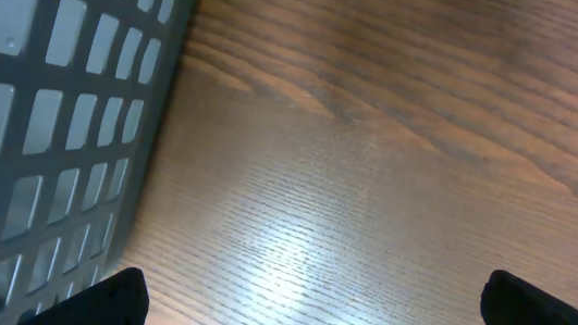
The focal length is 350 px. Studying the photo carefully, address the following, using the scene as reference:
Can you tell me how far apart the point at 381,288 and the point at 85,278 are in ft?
0.635

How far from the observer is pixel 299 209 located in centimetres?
25.4

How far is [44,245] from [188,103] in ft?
0.428

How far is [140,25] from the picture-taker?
7.37 inches

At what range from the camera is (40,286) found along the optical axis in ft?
0.591

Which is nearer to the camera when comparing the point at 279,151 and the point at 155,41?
the point at 155,41

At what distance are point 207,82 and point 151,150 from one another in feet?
0.221

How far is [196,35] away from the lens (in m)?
0.259

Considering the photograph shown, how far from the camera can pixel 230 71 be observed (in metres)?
0.256

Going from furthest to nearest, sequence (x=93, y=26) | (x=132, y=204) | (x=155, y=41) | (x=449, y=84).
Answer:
(x=132, y=204), (x=449, y=84), (x=155, y=41), (x=93, y=26)

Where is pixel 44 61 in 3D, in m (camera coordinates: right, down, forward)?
(-0.089, -0.037, 0.133)

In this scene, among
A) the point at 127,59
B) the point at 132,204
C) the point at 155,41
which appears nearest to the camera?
the point at 127,59

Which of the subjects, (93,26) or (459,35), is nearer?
(93,26)

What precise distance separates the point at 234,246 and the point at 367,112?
5.41 inches

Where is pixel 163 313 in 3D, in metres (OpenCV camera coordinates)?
(-0.097, 0.119, 0.281)

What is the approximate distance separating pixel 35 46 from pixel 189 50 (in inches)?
5.55

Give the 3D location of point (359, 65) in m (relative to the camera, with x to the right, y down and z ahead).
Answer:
(0.049, -0.066, 0.239)

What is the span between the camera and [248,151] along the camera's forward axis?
0.847 ft

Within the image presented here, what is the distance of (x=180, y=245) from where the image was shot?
27.4 centimetres

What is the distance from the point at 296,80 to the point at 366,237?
121mm

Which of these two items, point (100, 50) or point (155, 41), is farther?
point (155, 41)

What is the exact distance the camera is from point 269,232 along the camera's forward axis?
26.0cm

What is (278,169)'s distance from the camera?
25.5 centimetres
